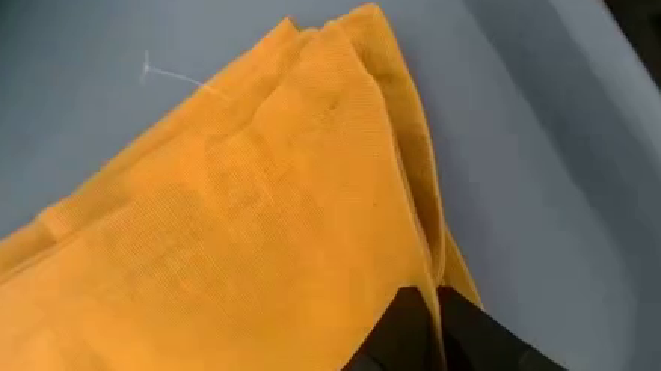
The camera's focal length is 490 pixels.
So how far is the point at (652, 368) from the point at (414, 305)? In mm, please.
Answer: around 63 millimetres
The point at (89, 97) and the point at (328, 32): which one is nearer to the camera?
Answer: the point at (328, 32)
Roughly how far is the point at (376, 150) from the point at (328, 32) in the actual scene? In mm, please.
Answer: around 31 millimetres
